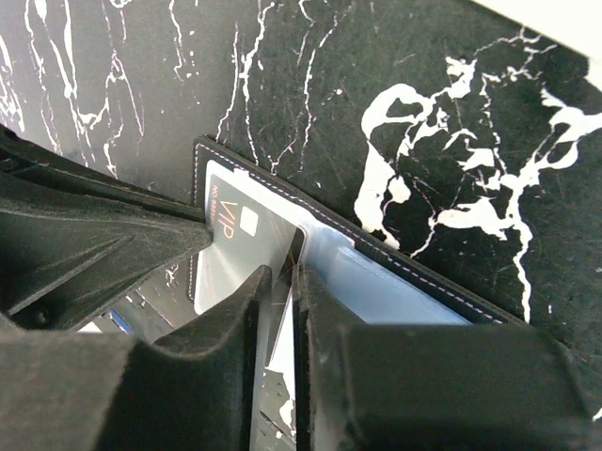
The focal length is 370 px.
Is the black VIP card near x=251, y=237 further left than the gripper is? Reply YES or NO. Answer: YES.
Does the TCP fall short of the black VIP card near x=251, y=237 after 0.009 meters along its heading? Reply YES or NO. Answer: YES.
